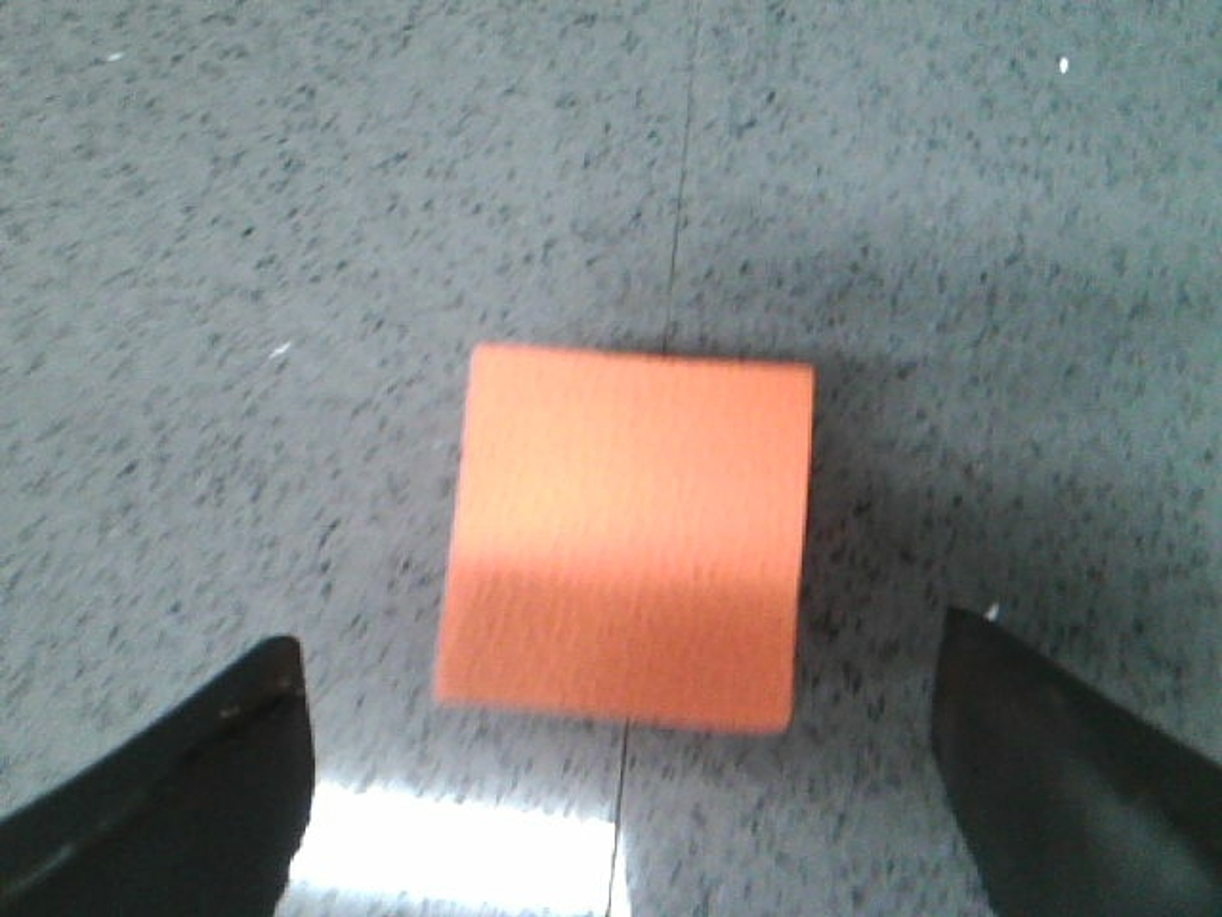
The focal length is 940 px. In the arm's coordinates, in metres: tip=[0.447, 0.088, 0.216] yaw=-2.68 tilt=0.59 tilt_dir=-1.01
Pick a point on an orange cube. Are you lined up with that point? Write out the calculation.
Orange cube: pixel (631, 516)
Where the gripper would land: (643, 684)
Error right in the picture ≈ -0.001 m
Error up in the picture ≈ 0.027 m
Picture right, in the arm's axes = (cos(yaw), sin(yaw)) = (cos(-2.68), sin(-2.68)) = (-0.895, -0.445)
Picture up, in the arm's axes = (-sin(yaw), cos(yaw)) = (0.445, -0.895)
Move = error right * picture right + error up * picture up = -0.001 * (-0.895, -0.445) + 0.027 * (0.445, -0.895) = (0.013, -0.024) m
Target = tip + move = (0.447, 0.088) + (0.013, -0.024) = (0.460, 0.064) m
Distance to move = sqrt(0.013^2 + (-0.024)^2) = 0.027 m
Lined up (within 0.02 m)? 0.027 >= 0.02, so no
